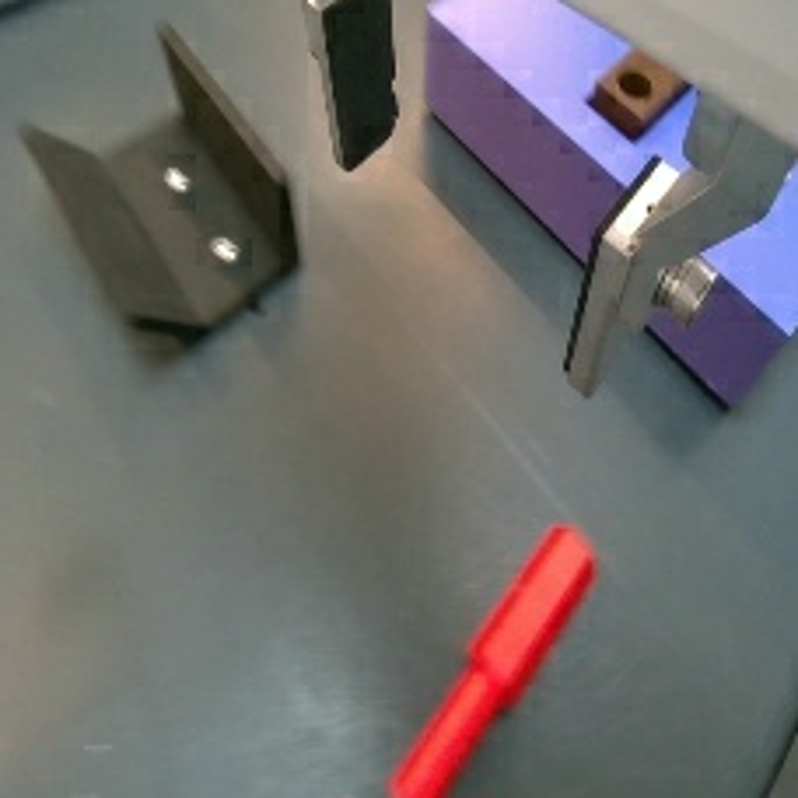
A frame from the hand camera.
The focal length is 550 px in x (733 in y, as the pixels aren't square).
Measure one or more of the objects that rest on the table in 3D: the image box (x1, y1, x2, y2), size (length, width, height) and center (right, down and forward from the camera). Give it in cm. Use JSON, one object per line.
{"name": "black metal bracket", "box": [21, 24, 298, 332], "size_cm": [11.8, 8.5, 4.8], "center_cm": [-12.2, -8.6, 28.5]}

